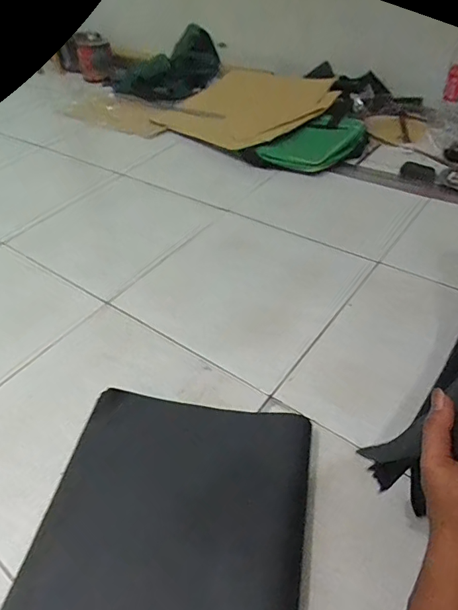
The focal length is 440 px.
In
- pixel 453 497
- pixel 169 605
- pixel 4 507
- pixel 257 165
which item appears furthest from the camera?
pixel 257 165

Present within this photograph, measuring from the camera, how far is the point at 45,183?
144.8 centimetres

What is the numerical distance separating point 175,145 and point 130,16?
0.726m

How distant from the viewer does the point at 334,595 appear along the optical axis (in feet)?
1.616

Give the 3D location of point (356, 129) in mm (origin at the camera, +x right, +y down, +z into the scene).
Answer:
(342, -472, 1171)

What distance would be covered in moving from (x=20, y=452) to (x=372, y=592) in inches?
20.40

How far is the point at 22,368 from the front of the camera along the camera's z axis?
792mm

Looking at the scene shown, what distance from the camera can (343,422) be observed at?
659 mm

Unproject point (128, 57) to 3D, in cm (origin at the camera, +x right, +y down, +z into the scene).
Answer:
(-41.2, -101.2, 178.1)

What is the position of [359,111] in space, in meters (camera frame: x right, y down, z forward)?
(0.409, -0.608, 1.371)

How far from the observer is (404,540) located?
0.527 metres

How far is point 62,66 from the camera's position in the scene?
74.98 inches

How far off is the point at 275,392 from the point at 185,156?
2.917 feet

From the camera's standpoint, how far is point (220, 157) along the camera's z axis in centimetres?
128.7

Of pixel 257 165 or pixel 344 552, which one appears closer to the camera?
pixel 344 552

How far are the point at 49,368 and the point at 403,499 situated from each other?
595mm

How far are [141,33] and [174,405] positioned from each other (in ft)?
5.272

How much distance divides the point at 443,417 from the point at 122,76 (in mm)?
1803

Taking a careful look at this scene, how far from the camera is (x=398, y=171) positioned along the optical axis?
1086mm

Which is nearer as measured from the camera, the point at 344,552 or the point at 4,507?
the point at 344,552

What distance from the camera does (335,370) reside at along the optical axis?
693mm

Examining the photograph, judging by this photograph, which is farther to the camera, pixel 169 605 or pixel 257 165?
pixel 257 165

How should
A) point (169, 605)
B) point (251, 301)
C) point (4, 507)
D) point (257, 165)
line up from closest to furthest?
1. point (169, 605)
2. point (4, 507)
3. point (251, 301)
4. point (257, 165)
